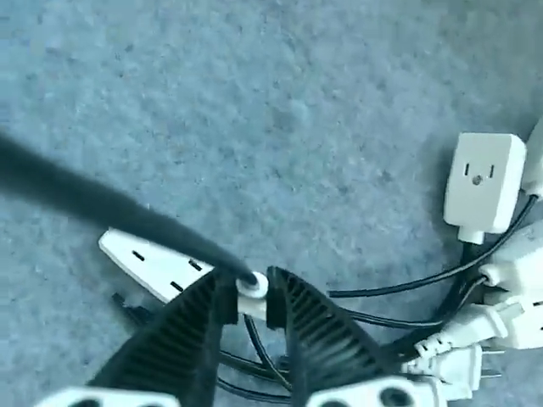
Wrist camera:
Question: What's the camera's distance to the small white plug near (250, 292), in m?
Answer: 0.119

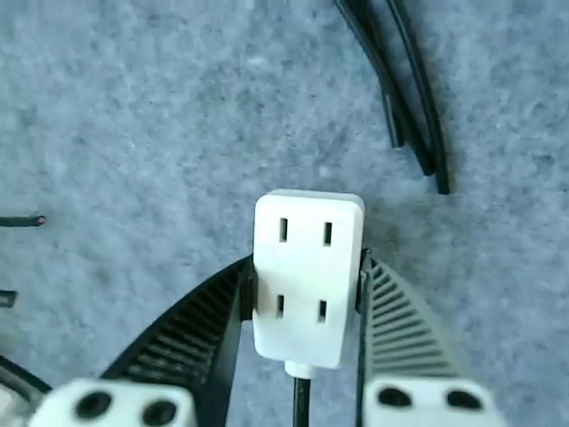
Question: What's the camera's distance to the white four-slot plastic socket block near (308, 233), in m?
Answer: 0.117

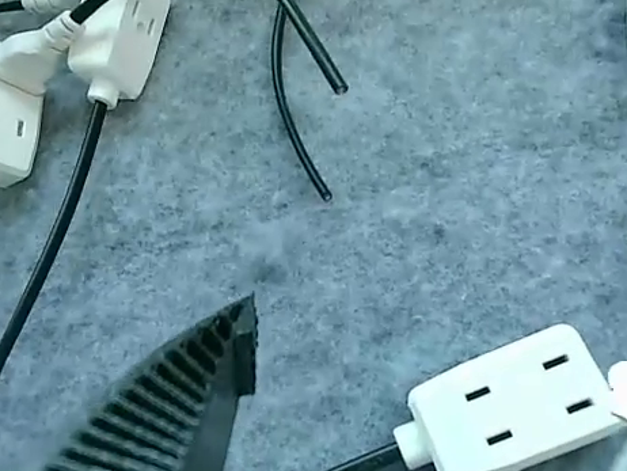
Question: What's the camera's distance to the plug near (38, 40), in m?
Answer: 0.218

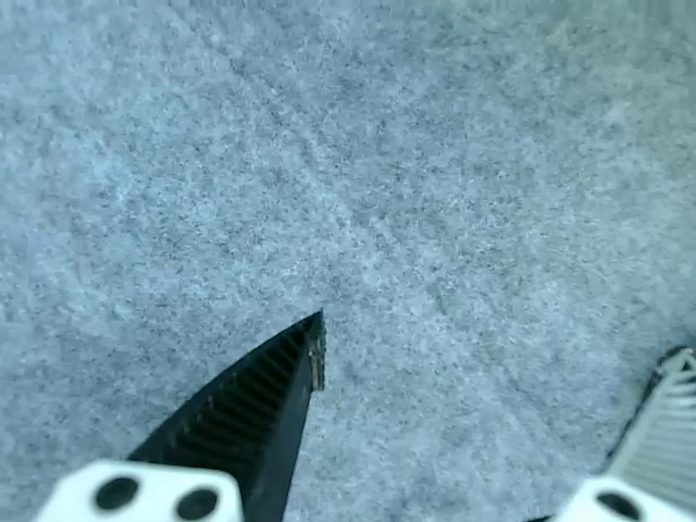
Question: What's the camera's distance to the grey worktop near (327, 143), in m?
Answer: 0.147

